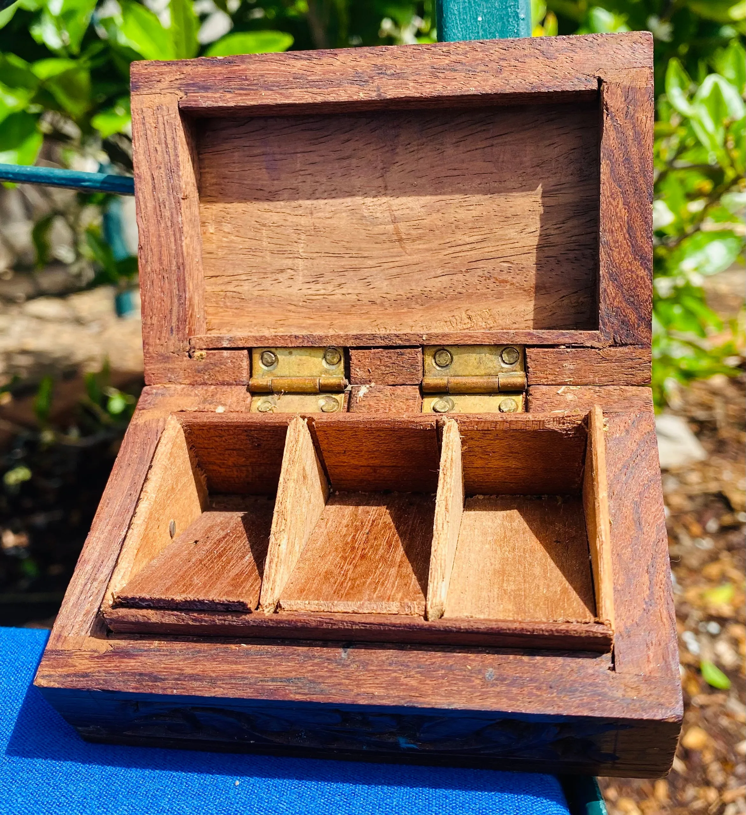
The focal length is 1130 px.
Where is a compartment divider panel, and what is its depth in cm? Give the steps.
Pixel: (598, 516)
Edges: (593, 407), (604, 622)
Apparent size = √((604 - 593)² + (622 - 407)²) = 215 px
Physical size ≈ 5.4 cm
Depth = focal length × physical size / apparent size = 1130 × 5.4 / 215 = 28.4 cm
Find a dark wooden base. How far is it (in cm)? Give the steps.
Pixel: (387, 677)
Edges: (45, 658), (675, 662)
Apparent size = √((675 - 45)² + (662 - 658)²) = 630 px
Physical size ≈ 15.2 cm
Depth = focal length × physical size / apparent size = 1130 × 15.2 / 630 = 27.3 cm
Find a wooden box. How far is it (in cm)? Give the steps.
Pixel: (389, 415)
Edges: (355, 752), (423, 50)
Apparent size = √((423 - 355)² + (752 - 50)²) = 705 px
Physical size ≈ 19.4 cm
Depth = focal length × physical size / apparent size = 1130 × 19.4 / 705 = 31.1 cm
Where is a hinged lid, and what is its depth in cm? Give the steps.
Pixel: (393, 199)
Edges: (140, 220), (649, 179)
Apparent size = √((649 - 140)² + (220 - 179)²) = 511 px
Physical size ≈ 14.6 cm
Depth = focal length × physical size / apparent size = 1130 × 14.6 / 511 = 32.3 cm
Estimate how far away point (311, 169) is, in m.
0.330
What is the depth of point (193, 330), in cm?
32.7
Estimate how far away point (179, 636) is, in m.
0.278
